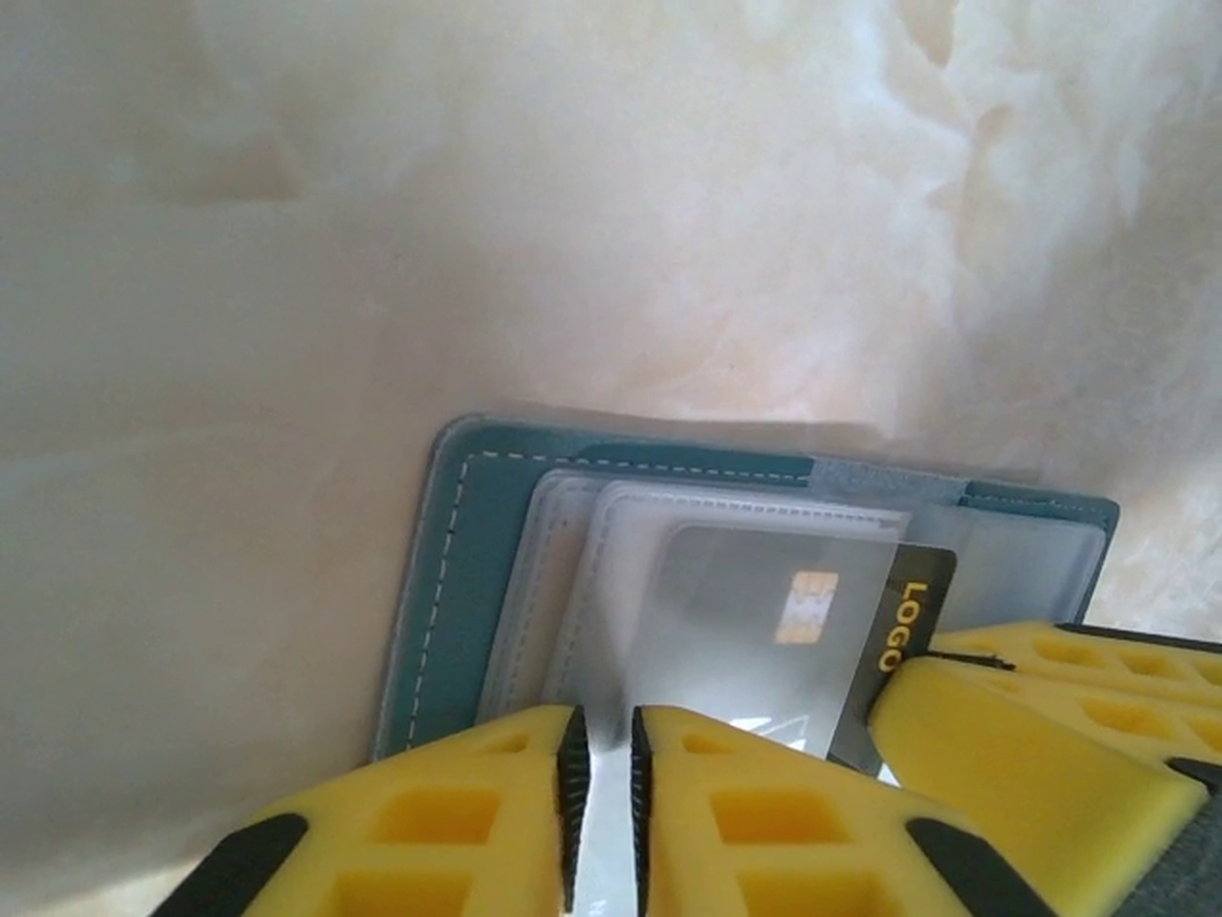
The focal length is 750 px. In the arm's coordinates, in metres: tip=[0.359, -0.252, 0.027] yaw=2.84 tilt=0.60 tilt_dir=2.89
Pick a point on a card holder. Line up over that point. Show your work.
Card holder: pixel (430, 574)
Spot straight below the gripper: (593, 727)
Gap right in the image ≈ -0.016 m
Gap up in the image ≈ 0.024 m
Image right, in the arm's axes = (cos(yaw), sin(yaw)) = (cos(2.84), sin(2.84)) = (-0.955, 0.297)
Image up, in the arm's axes = (-sin(yaw), cos(yaw)) = (-0.297, -0.955)
Move = gap right × image right + gap up × image up = -0.016 × (-0.955, 0.297) + 0.024 × (-0.297, -0.955) = (0.008, -0.028) m
New position = tip + move = (0.359, -0.252) + (0.008, -0.028) = (0.367, -0.280) m
Distance to move = √(0.008² + (-0.028)²) = 0.029 m
Lined up before moving (within 0.02 m)? 0.029 ≥ 0.02, so no
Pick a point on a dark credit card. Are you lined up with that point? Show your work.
Dark credit card: pixel (913, 608)
Spot straight below the gripper: (593, 727)
Gap right in the image ≈ 0.056 m
Gap up in the image ≈ 0.001 m
Image right, in the arm's axes = (cos(yaw), sin(yaw)) = (cos(2.84), sin(2.84)) = (-0.955, 0.297)
Image up, in the arm's axes = (-sin(yaw), cos(yaw)) = (-0.297, -0.955)
Move = gap right × image right + gap up × image up = 0.056 × (-0.955, 0.297) + 0.001 × (-0.297, -0.955) = (-0.054, 0.016) m
New position = tip + move = (0.359, -0.252) + (-0.054, 0.016) = (0.305, -0.236) m
Distance to move = √((-0.054)² + 0.016²) = 0.056 m
Lined up (within 0.02 m)? 0.056 ≥ 0.02, so no
